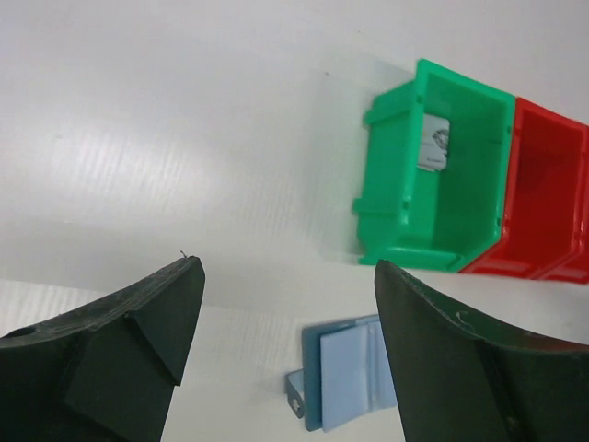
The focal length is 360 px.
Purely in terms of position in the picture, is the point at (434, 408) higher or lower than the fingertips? Lower.
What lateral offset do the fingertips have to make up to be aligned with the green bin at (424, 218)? Right: 14.2cm.
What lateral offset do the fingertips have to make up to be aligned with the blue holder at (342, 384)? Right: 4.8cm.
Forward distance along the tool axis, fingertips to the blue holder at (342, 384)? 2.0cm.
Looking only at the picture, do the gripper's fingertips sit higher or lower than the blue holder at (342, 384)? Higher.
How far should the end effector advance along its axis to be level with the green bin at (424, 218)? 17.7cm.
